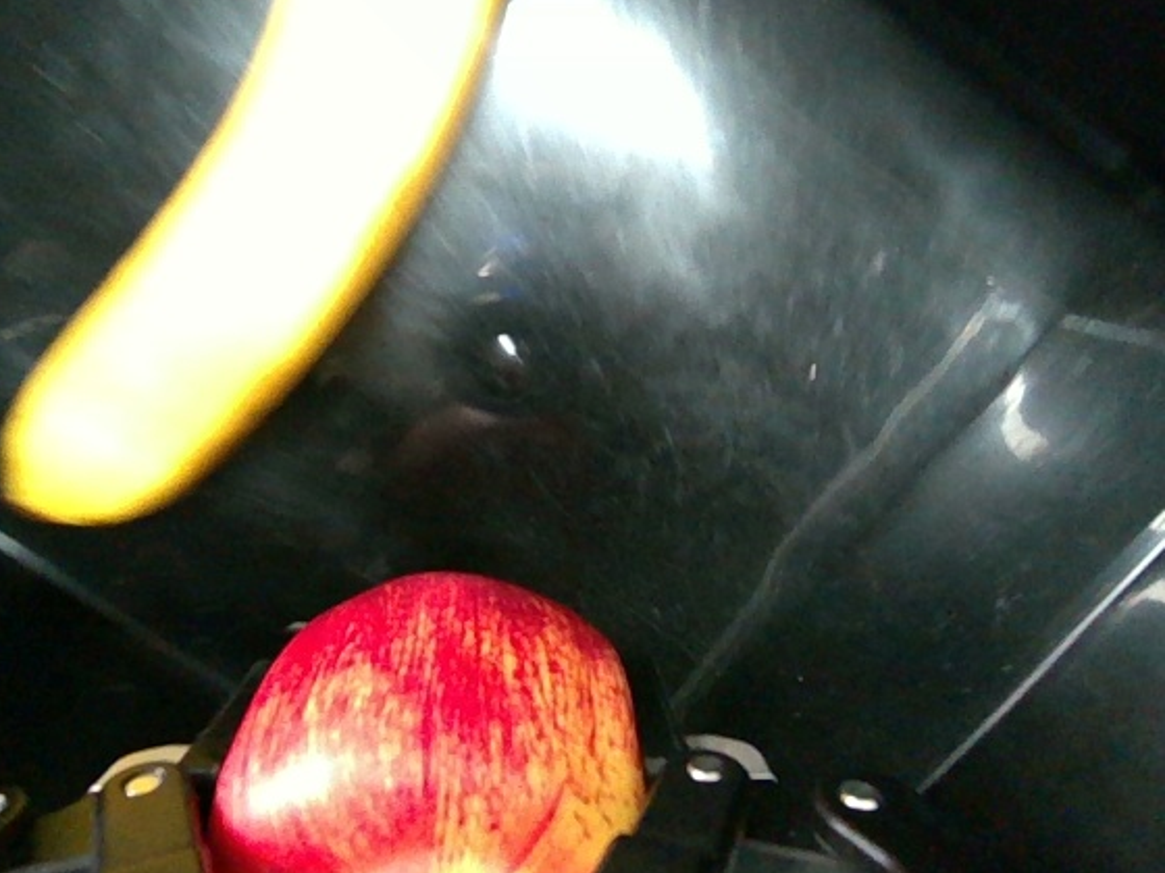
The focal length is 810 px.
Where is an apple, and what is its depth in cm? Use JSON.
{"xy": [437, 732], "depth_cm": 10.7}
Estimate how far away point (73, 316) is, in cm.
18.2
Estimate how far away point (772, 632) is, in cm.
19.8
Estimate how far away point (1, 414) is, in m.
0.188
